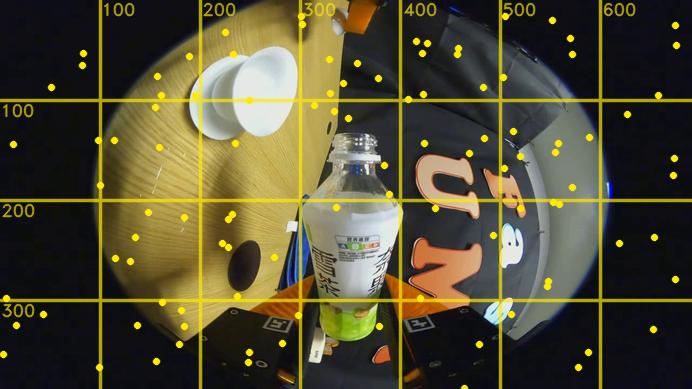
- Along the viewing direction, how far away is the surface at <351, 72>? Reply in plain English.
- Around 25.5 in.
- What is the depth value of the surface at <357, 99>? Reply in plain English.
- Somewhere near 26.2 in.
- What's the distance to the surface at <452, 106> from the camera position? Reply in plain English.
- Its depth is about 26.7 in.
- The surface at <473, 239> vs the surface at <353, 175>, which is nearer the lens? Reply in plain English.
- the surface at <353, 175>
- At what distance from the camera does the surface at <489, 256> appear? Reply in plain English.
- Close to 18.3 in.
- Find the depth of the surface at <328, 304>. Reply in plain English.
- I'd say 4.1 in.
